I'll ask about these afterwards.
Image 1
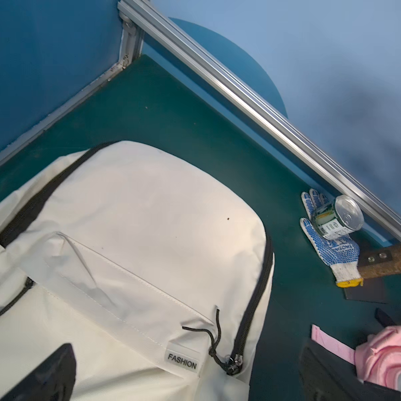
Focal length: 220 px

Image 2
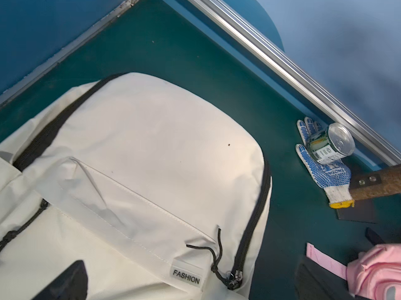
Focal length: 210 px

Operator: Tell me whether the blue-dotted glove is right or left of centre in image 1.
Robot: Right
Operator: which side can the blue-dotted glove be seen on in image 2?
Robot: Right
